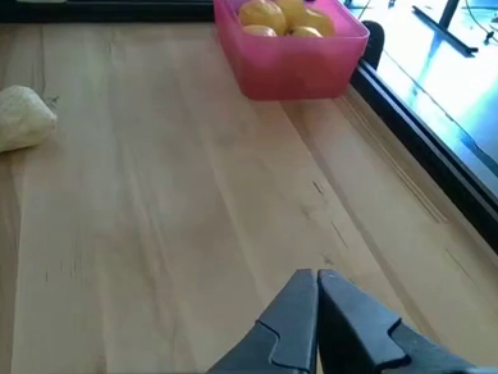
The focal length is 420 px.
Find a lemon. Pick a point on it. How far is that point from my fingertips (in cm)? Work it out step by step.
Where the fingertips would meet: at (324, 287), depth ≈ 10.9 cm
Lemon: at (259, 12), depth ≈ 44.8 cm
Ahead = object depth − fingertip depth = 44.8 − 10.9 = 33.9 cm
Right of the fingertips ≈ -3.7 cm
Down from the fingertips ≈ -24.0 cm
Distance = √(ahead² + right² + down²) = √(33.9² + (-3.7)² + (-24.0)²) = 41.7 cm
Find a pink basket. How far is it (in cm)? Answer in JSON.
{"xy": [288, 68], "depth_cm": 38.9}
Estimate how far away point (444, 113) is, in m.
2.239
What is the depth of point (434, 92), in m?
2.386
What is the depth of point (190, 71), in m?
0.433
